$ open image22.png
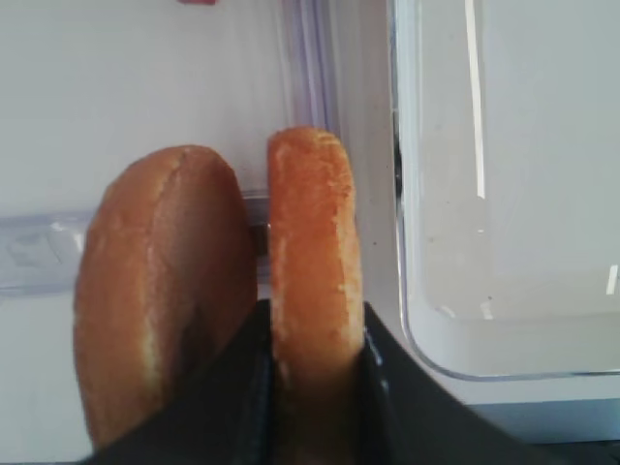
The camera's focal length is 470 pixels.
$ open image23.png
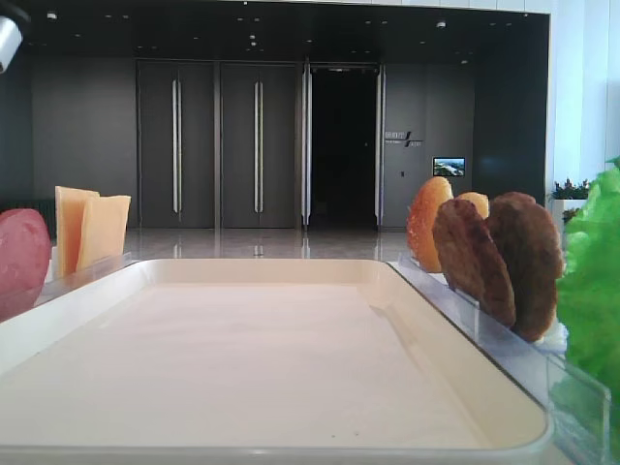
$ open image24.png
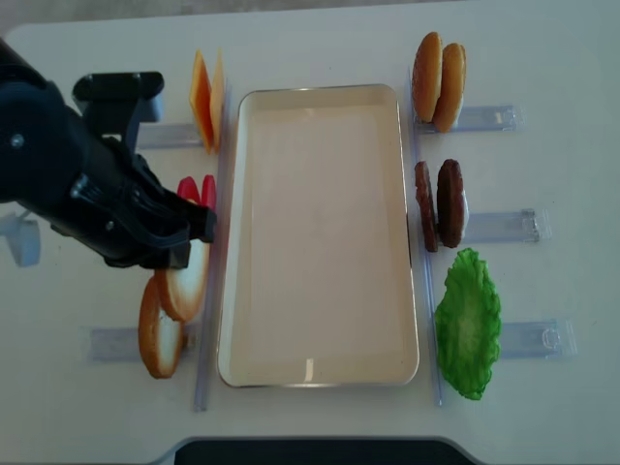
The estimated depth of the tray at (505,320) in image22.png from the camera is 19 cm.
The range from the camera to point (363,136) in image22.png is 17 cm.
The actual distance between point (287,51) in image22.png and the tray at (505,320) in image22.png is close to 13 cm.
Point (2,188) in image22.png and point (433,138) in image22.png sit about 16 cm from each other.
